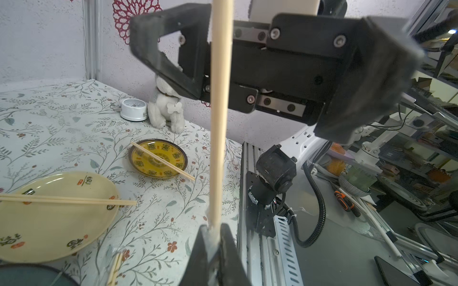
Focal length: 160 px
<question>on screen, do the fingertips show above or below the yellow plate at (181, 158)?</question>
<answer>Below</answer>
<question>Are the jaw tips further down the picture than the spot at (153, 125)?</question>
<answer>Yes</answer>
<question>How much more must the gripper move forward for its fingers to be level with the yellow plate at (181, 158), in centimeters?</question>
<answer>About 33.9 cm</answer>
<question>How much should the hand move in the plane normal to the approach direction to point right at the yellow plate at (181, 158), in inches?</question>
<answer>4.2 in left, 6.7 in down</answer>
